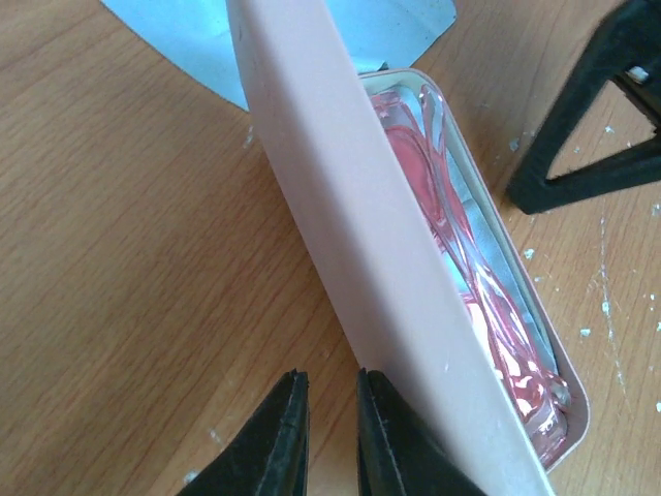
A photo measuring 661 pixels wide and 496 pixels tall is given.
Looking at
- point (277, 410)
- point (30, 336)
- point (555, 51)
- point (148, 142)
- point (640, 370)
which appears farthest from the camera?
point (555, 51)

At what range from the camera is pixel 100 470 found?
11.1 cm

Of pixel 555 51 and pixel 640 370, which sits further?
pixel 555 51

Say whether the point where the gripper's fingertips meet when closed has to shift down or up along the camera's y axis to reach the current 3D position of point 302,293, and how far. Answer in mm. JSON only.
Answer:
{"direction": "up", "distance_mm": 19}

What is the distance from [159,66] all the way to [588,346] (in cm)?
21.9

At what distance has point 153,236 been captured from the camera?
130mm

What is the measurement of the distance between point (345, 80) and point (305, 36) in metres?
0.012

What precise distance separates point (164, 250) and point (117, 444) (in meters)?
0.058

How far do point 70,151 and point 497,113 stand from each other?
0.613 ft

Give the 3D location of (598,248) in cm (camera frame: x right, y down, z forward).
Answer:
(14.0, 0.0, 20.6)

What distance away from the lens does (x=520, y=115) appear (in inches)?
8.19

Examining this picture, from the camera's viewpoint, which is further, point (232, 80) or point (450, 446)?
point (232, 80)

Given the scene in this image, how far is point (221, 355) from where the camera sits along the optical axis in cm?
13.0

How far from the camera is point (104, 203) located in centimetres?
12.7

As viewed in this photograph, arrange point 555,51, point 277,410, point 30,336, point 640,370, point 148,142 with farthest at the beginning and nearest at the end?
point 555,51 → point 640,370 → point 148,142 → point 30,336 → point 277,410

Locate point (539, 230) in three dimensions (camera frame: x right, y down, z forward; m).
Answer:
(0.103, -0.009, 0.194)

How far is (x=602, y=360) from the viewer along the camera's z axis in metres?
0.190

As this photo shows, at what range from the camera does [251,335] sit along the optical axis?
0.441 ft

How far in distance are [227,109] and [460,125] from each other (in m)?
0.108

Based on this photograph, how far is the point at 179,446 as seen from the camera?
12.0 centimetres

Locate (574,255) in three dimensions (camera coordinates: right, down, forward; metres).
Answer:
(0.123, 0.003, 0.199)

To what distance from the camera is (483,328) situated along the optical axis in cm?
15.0

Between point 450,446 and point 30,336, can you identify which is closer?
point 450,446

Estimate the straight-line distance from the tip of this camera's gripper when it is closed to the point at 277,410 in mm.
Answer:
26

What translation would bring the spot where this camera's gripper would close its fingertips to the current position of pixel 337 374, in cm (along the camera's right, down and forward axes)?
(0.2, 0.9, 4.7)

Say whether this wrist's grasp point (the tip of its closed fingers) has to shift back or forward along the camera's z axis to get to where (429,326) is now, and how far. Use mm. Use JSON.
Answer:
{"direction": "back", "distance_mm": 19}

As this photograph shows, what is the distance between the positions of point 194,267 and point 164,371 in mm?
34
